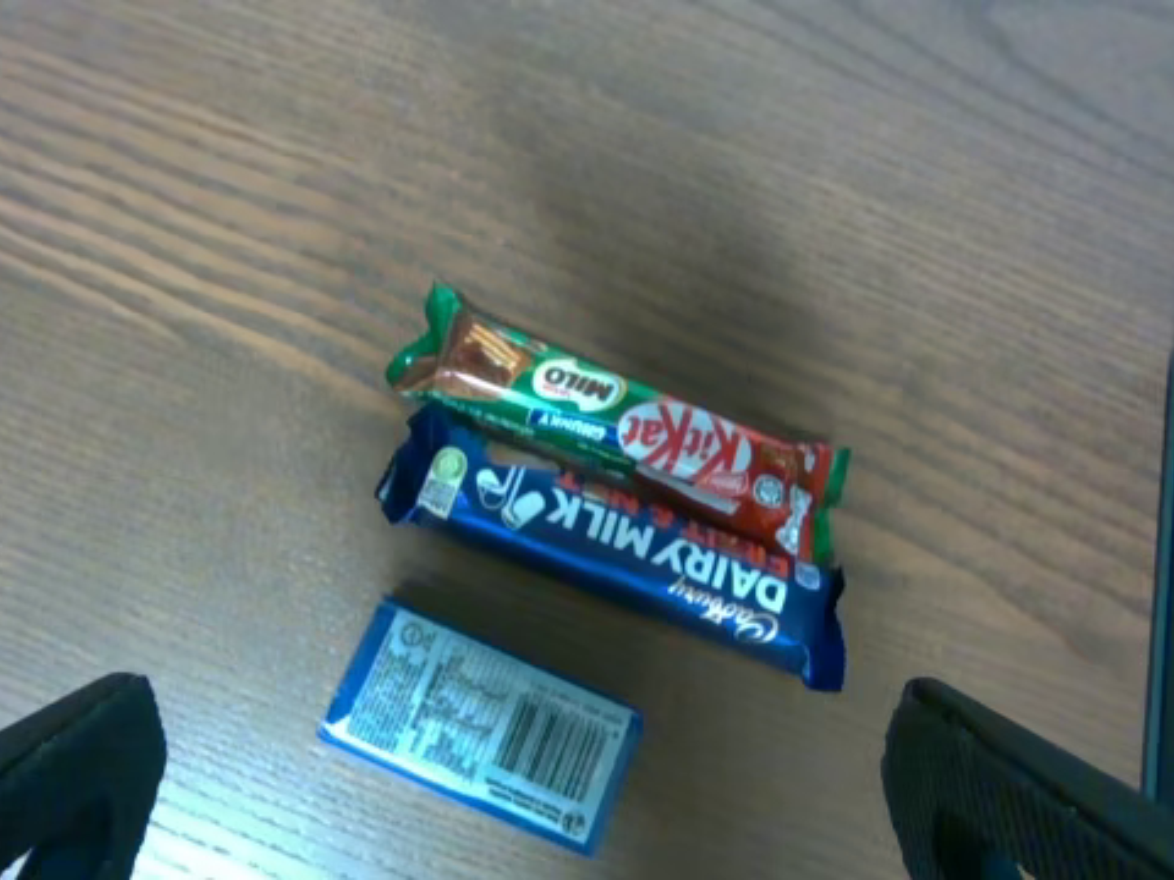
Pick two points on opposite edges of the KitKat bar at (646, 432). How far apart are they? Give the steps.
Actual size ≈ 13.3 cm
Opposite edges: (419, 338), (828, 507)
Size in the image = √((828 − 419)² + (507 − 338)²) = 443 px
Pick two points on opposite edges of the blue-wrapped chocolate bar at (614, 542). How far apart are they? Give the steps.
Actual size ≈ 13.7 cm
Opposite edges: (394, 455), (840, 631)
Size in the image = √((840 − 394)² + (631 − 455)²) = 479 px
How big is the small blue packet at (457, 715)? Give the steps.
Actual size ≈ 7.5 cm
Opposite edges: (350, 668), (618, 787)
Size in the image = √((618 − 350)² + (787 − 668)²) = 293 px
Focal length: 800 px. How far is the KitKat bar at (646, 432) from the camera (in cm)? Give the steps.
Depth = focal length × actual size ÷ size in the image = 800 × 13.3 ÷ 443 = 24.0 cm
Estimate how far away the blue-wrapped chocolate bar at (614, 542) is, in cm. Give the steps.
Depth = focal length × actual size ÷ size in the image = 800 × 13.7 ÷ 479 = 22.9 cm
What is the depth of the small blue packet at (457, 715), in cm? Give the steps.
Depth = focal length × actual size ÷ size in the image = 800 × 7.5 ÷ 293 = 20.5 cm
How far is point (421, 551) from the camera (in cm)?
23.4
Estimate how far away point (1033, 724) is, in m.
0.244
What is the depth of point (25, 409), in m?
0.231
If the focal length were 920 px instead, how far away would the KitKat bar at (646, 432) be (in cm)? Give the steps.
Depth = focal length × actual size ÷ size in the image = 920 × 13.3 ÷ 443 = 27.6 cm
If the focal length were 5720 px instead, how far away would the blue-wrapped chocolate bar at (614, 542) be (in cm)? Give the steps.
Depth = focal length × actual size ÷ size in the image = 5720 × 13.7 ÷ 479 = 163.6 cm
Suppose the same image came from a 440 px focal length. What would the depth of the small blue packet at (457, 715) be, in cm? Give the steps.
Depth = focal length × actual size ÷ size in the image = 440 × 7.5 ÷ 293 = 11.3 cm
